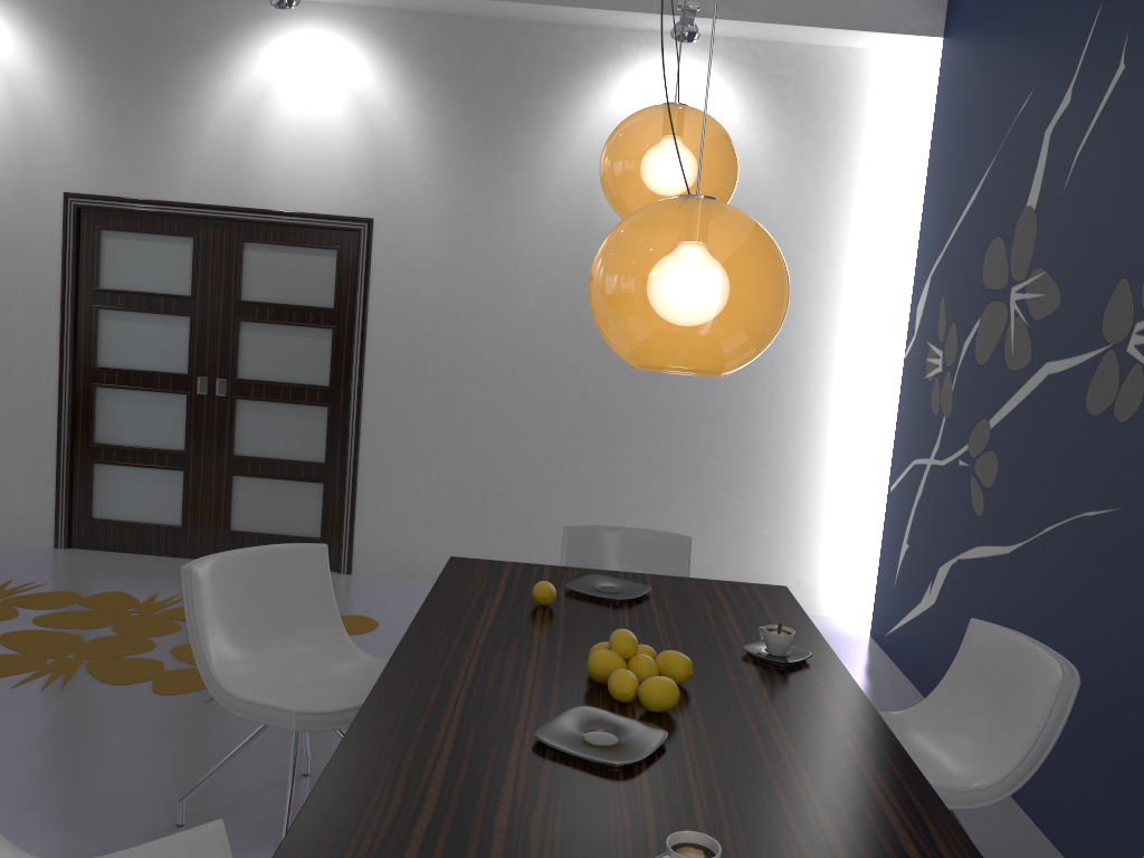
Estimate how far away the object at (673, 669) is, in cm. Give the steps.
Opposite edges: (657, 665), (692, 665)
True size ≈ 8.2 cm
Size in the image = 692 - 657 = 35 px
Focal length ≈ 990 px
Distance = focal length * true size / size in the image = 990 * 8.2 / 35 = 231.9 cm
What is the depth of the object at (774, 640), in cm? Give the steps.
Opposite edges: (759, 632), (795, 632)
True size ≈ 9.3 cm
Size in the image = 795 - 759 = 36 px
Distance = focal length * true size / size in the image = 990 * 9.3 / 36 = 255.8 cm
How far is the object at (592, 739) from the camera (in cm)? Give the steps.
Opposite edges: (547, 721), (652, 753)
True size ≈ 21.8 cm
Size in the image = sqrt((652 - 547)^2 + (753 - 721)^2) = 110 px
Distance = focal length * true size / size in the image = 990 * 21.8 / 110 = 196.2 cm
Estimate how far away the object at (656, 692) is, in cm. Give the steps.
Opposite edges: (637, 694), (680, 694)
True size ≈ 9.1 cm
Size in the image = 680 - 637 = 43 px
Distance = focal length * true size / size in the image = 990 * 9.1 / 43 = 209.5 cm
